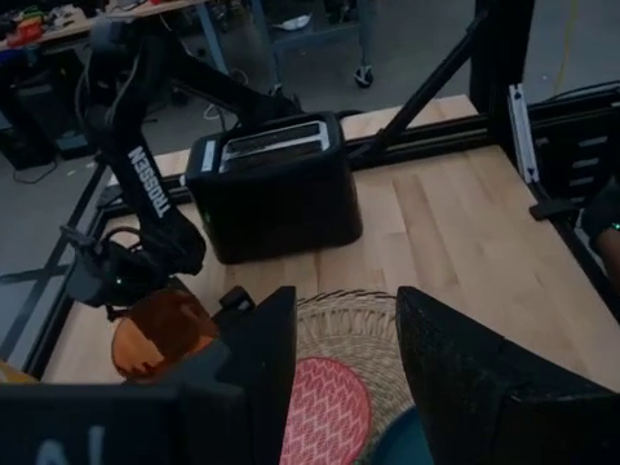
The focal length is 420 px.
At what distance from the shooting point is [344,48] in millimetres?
3230

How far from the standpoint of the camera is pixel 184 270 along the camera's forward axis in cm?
52.9

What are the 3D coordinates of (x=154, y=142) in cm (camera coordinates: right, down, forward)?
(-104.7, -60.5, 283.3)

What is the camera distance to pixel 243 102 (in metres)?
0.591

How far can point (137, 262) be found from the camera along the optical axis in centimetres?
49.7

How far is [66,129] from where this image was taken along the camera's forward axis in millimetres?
2921

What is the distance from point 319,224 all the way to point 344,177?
8.0cm

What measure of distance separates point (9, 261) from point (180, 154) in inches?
78.37

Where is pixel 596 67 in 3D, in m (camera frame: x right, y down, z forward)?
(1.677, -0.966, 2.414)

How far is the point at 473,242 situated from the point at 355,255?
0.165 meters

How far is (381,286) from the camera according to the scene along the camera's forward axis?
1.833 feet

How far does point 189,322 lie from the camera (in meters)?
0.434

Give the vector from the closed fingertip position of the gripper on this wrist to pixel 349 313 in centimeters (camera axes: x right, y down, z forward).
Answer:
(3.9, 8.3, 42.5)

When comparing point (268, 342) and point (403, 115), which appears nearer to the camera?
point (268, 342)

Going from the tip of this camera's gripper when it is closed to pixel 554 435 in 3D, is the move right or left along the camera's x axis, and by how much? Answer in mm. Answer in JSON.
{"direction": "right", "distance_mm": 17}

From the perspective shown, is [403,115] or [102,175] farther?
[102,175]

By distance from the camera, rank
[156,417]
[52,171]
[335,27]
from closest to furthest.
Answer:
[156,417]
[335,27]
[52,171]

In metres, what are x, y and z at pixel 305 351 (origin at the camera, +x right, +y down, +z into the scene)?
(-0.005, 0.145, 0.507)

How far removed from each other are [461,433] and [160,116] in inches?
132.31

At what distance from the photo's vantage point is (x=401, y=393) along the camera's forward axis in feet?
1.466

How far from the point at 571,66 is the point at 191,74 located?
2735 millimetres

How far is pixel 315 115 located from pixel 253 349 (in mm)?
550

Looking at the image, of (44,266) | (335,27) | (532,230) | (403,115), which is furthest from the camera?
(335,27)

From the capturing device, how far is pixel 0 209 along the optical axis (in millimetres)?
2721

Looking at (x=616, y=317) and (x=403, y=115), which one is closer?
(x=616, y=317)

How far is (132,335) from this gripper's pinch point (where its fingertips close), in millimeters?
341

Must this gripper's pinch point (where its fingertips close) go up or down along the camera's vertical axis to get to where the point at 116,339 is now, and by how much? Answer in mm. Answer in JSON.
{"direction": "down", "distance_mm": 79}
